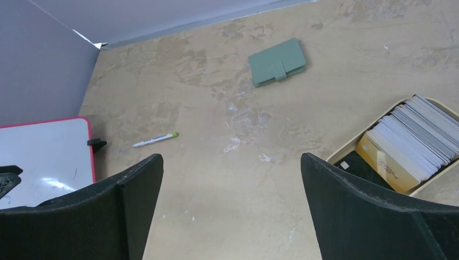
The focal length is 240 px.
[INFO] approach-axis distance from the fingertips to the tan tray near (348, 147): 13 cm
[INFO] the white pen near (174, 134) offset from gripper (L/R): left by 13 cm
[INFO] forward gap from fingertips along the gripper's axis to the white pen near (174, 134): 25 cm
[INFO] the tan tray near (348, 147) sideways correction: right by 18 cm
